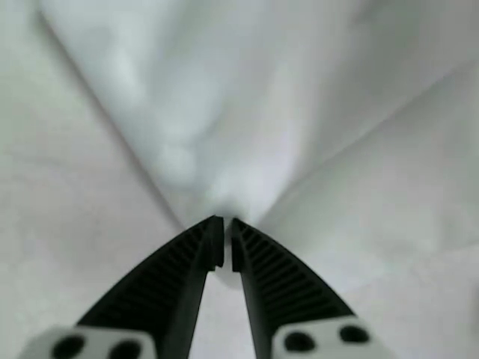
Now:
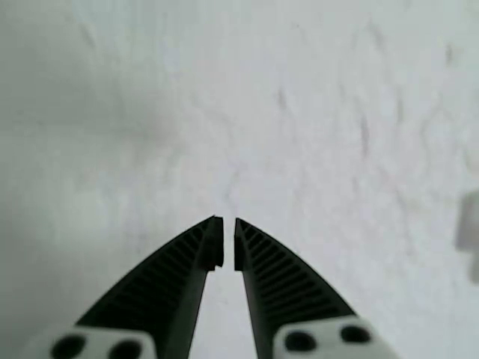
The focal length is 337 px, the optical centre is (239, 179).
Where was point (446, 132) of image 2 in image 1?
[315, 93]
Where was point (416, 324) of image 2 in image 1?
[383, 332]
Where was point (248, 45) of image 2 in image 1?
[40, 72]
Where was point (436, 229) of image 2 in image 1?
[356, 212]
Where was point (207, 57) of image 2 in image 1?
[4, 101]
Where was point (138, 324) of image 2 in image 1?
on the gripper
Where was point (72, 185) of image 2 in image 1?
out of view
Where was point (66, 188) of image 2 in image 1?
out of view
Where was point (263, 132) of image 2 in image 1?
[103, 164]
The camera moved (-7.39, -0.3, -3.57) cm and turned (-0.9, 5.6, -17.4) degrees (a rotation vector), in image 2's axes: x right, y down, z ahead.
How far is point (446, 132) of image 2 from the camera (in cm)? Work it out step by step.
Match in image 1: (315, 93)
Lens distortion: small
Corrected for the turn = (315, 93) rotated by (0.9, -5.6, 17.4) degrees = (304, 111)
Shift in x = 304 − 446 = -142 px
Pixels from centre = 304 − 239 = 65 px
Depth = (focal length × move right − pixels from centre × move ahead) / shift = (337 × (-7.39) − 65 × (-3.57)) / (-142) = (-2490.43 − (-232.05)) / (-142) = -2258.38 / (-142) = 15.9 cm
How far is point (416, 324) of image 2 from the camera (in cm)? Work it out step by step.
Match in image 1: (383, 332)
Lens distortion: small
Corrected for the turn = (383, 332) rotated by (0.9, -5.6, 17.4) degrees = (296, 351)
Shift in x = 296 − 416 = -120 px
Pixels from centre = 296 − 239 = 57 px
Depth = (focal length × move right − pixels from centre × move ahead) / shift = (337 × (-7.39) − 57 × (-3.57)) / (-120) = (-2490.43 − (-203.49)) / (-120) = -2286.94 / (-120) = 19.1 cm
